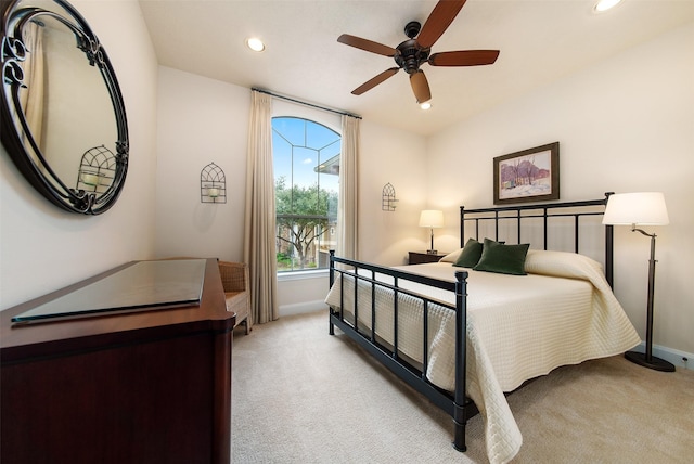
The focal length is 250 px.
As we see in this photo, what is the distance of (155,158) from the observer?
8.52 ft

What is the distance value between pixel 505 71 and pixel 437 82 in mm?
674

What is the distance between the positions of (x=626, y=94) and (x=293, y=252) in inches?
152

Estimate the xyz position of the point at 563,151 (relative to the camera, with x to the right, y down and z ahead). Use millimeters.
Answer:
(2366, -884, 2789)

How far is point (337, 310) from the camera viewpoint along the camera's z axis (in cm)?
263

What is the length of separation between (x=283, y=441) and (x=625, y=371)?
2.59 metres

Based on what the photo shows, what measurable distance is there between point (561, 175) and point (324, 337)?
311cm

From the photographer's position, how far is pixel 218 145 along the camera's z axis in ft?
9.59

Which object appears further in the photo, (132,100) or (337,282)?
(337,282)

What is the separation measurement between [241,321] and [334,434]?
1.51 m

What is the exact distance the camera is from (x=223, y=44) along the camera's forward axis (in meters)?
2.35

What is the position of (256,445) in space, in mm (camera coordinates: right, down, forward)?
(-469, 1104, 1321)

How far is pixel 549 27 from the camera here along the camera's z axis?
2.10 m

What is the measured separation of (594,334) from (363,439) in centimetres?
197

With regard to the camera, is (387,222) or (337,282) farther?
(387,222)

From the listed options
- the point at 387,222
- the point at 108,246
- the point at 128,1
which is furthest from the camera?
the point at 387,222

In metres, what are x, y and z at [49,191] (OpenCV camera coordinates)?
(-1.04, -0.14, 0.89)

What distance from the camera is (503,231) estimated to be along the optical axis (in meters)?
3.37

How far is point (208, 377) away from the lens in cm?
62

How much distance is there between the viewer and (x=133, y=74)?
1.85 m

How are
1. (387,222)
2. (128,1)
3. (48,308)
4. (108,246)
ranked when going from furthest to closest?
(387,222) > (128,1) > (108,246) > (48,308)

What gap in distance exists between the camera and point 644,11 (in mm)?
1939

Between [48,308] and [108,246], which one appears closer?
[48,308]
